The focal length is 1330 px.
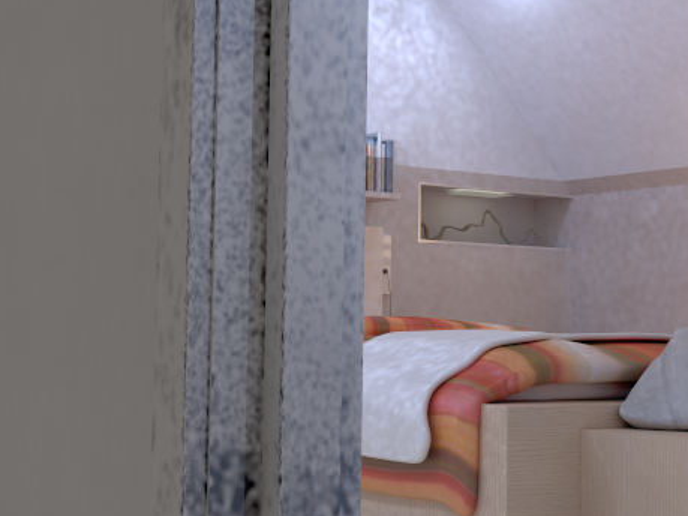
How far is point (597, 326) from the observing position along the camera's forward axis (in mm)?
6972

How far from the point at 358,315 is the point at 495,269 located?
5534mm

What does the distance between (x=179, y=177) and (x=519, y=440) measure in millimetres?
1739

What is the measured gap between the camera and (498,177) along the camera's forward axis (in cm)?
687

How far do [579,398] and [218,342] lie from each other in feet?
6.62

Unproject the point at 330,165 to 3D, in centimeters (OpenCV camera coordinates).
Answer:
(-1, -9, 133)

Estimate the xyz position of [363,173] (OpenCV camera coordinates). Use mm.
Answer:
(20, -87, 1367)

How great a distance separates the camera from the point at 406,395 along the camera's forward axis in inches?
121

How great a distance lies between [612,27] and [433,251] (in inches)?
54.2

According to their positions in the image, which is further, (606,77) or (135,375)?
(606,77)

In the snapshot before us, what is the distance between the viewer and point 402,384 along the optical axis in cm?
312

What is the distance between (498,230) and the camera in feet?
23.8

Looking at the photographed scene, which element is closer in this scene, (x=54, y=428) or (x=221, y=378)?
(x=221, y=378)

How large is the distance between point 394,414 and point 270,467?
70.8 inches

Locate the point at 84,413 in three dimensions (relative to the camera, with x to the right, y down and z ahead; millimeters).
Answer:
(-372, 223, 1894)

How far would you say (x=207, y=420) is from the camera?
4.21 feet

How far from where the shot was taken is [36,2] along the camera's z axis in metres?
2.13

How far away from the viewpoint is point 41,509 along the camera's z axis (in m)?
2.01

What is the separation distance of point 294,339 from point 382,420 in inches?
72.5

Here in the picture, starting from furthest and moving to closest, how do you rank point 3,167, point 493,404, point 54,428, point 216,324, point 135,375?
point 493,404
point 3,167
point 54,428
point 135,375
point 216,324

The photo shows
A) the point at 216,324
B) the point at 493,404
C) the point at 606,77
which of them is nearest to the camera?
the point at 216,324

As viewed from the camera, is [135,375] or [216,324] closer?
[216,324]

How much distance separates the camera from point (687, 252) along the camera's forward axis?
6.50 m
